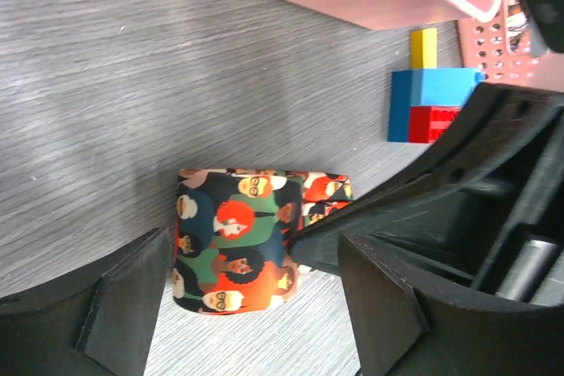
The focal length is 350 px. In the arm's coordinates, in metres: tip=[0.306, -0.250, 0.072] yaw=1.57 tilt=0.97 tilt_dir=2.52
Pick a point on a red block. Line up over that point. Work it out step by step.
Red block: pixel (431, 119)
Going straight down, the gripper lands at: (236, 230)
Gap right in the picture ≈ 0.215 m
Gap up in the picture ≈ 0.061 m
Picture right, in the arm's axes = (cos(yaw), sin(yaw)) = (cos(1.57), sin(1.57)) = (0.001, 1.000)
Picture up, in the arm's axes = (-sin(yaw), cos(yaw)) = (-1.000, 0.001)
Move = gap right * picture right + gap up * picture up = 0.215 * (0.001, 1.000) + 0.061 * (-1.000, 0.001) = (-0.061, 0.215) m
New position = tip + move = (0.306, -0.250) + (-0.061, 0.215) = (0.245, -0.035) m
Length of the move = sqrt((-0.061)^2 + 0.215^2) = 0.223 m
Lined up already (within 0.02 m)? 0.223 >= 0.02, so no
